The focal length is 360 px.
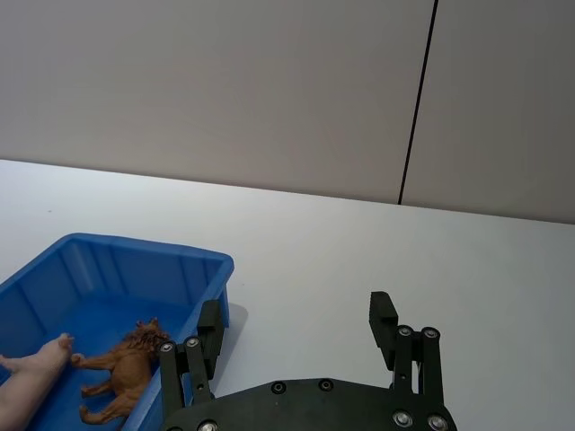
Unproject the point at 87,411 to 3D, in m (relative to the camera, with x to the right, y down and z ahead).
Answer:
(-0.140, 0.138, 0.246)

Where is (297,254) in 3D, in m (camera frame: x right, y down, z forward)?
(0.014, 0.047, 0.428)

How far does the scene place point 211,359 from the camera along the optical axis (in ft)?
0.489

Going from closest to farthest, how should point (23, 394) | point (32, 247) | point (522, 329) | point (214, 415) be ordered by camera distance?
1. point (214, 415)
2. point (23, 394)
3. point (522, 329)
4. point (32, 247)

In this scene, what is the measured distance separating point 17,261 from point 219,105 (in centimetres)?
32.4

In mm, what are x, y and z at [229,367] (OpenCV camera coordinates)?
(-49, 131, 304)

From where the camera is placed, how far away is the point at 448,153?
472 millimetres

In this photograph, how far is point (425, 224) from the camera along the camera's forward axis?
470mm

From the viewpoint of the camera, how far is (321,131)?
499 mm

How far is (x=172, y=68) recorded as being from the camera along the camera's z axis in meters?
0.488

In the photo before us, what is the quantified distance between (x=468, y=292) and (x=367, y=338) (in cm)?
13.1

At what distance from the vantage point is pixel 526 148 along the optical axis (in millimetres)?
441

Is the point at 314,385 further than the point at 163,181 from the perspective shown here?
No

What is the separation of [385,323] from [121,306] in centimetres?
29.0

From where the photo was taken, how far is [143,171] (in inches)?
23.46

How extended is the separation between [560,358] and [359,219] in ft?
0.832

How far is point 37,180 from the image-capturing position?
1.876ft

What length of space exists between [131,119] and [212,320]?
481 mm

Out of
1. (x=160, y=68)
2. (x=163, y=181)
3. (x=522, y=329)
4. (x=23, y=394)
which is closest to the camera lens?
(x=23, y=394)

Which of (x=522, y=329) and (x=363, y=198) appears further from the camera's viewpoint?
(x=363, y=198)

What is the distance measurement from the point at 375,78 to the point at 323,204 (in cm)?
18.0

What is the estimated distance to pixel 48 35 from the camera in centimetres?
49.6

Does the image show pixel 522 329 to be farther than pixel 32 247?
No
